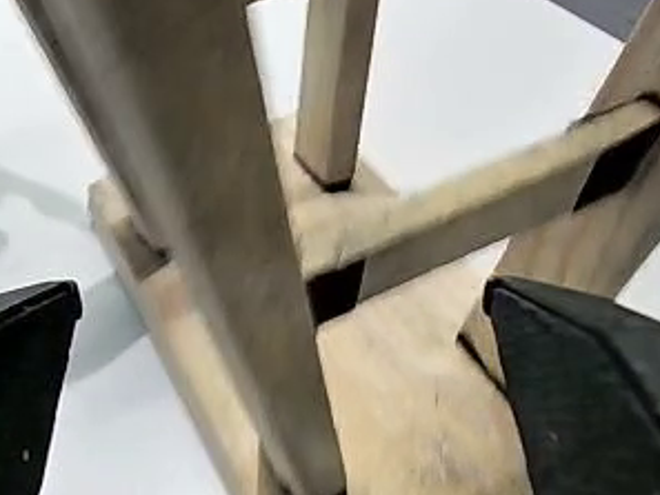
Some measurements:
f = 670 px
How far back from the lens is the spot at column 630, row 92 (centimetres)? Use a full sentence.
The spot at column 630, row 92 has a depth from the camera of 16.7 cm.
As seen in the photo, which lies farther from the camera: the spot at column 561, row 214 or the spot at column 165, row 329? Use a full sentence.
Of the spot at column 561, row 214 and the spot at column 165, row 329, the one sitting further away is the spot at column 165, row 329.
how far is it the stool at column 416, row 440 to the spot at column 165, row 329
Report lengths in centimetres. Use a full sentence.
The stool at column 416, row 440 and the spot at column 165, row 329 are 10.9 cm apart.
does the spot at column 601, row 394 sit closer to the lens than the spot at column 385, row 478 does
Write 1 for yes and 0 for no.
1
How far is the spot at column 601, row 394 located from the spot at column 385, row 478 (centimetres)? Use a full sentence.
The vector from the spot at column 601, row 394 to the spot at column 385, row 478 has a length of 17.6 cm.
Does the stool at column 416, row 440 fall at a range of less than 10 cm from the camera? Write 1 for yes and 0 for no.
0
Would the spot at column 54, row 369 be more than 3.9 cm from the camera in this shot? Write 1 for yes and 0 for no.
1
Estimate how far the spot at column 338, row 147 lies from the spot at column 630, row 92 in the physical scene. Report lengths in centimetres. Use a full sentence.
The 3D distance between the spot at column 630, row 92 and the spot at column 338, row 147 comes to 15.5 cm.
